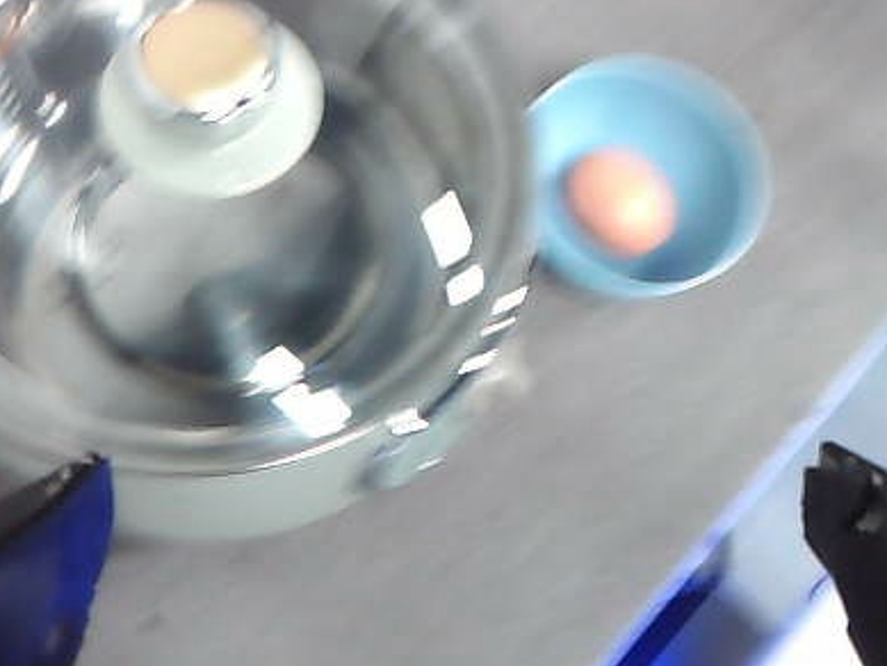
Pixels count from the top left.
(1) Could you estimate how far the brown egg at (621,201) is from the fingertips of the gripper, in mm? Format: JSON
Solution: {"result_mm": 395}
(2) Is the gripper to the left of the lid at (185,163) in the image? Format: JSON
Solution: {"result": false}
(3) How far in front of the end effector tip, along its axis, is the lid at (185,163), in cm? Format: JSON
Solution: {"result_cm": 21.8}
